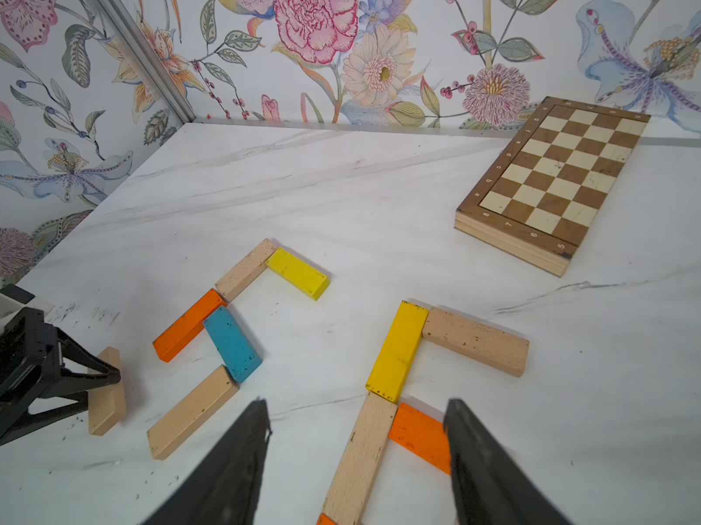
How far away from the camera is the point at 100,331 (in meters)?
0.407

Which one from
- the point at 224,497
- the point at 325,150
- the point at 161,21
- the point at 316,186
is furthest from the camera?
the point at 161,21

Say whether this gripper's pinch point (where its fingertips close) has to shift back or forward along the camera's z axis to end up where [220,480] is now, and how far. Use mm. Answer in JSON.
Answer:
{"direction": "back", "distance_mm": 27}

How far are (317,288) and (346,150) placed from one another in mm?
264

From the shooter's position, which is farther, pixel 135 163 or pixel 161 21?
pixel 135 163

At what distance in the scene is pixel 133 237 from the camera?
508mm

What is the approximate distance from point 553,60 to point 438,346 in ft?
1.294

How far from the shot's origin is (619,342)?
0.851 feet

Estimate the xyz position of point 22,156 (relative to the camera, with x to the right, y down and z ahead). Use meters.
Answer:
(-0.589, -0.178, 0.527)

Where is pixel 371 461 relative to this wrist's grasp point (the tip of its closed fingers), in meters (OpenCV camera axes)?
(0.016, 0.102, 0.146)

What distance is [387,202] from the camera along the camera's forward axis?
415mm

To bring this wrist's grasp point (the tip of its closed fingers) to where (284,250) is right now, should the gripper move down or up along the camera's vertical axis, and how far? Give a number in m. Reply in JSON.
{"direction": "up", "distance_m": 0.062}

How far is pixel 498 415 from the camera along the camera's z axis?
9.90 inches

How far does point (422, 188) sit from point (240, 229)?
28.0cm

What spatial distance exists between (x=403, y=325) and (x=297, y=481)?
0.519 ft

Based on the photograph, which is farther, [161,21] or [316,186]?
[161,21]

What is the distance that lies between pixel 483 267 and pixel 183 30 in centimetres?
68.4

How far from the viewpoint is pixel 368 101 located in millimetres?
528

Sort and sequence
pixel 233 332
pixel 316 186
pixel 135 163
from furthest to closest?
pixel 135 163 > pixel 316 186 > pixel 233 332

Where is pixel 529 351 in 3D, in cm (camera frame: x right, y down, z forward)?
(16.5, 7.6, 27.2)

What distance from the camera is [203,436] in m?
0.301

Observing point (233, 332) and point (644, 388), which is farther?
point (233, 332)

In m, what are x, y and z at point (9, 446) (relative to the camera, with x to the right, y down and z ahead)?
(-0.386, 0.195, 0.345)

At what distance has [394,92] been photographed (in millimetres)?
499

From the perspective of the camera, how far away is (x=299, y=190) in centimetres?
47.4

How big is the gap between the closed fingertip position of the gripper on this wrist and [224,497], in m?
0.040

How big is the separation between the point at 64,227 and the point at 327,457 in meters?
0.701
